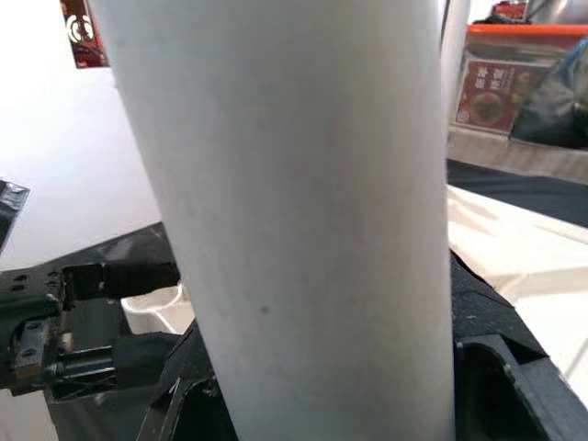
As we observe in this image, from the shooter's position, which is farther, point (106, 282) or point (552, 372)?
point (106, 282)

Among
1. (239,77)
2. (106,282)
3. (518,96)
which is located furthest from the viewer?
(518,96)

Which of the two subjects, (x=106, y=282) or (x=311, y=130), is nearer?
(x=311, y=130)

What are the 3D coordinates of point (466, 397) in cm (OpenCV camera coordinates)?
(2.9, 3.0, 6.1)

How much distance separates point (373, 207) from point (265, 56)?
2.3 centimetres

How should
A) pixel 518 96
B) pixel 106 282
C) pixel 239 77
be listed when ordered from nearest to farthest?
pixel 239 77 < pixel 106 282 < pixel 518 96

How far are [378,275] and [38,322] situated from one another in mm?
185

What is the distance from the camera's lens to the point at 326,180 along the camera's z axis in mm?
47

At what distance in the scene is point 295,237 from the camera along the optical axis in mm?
49

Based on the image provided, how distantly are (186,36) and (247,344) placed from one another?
0.135 feet

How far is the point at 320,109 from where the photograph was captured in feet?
0.144

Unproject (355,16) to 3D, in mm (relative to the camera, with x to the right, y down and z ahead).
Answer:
(7, -23, 42)

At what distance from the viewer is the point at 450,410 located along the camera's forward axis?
60mm

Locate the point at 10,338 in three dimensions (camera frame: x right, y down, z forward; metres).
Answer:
(-0.127, 0.055, 0.165)

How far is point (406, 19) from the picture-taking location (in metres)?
0.045

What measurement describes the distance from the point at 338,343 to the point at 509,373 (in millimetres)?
27

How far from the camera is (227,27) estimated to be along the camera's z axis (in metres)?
0.041

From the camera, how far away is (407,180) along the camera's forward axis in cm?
5.1

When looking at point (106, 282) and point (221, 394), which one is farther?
point (106, 282)

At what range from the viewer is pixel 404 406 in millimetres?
55

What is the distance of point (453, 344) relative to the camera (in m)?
0.060

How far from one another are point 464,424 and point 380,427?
0.017 metres

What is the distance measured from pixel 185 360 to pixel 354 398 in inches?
1.24
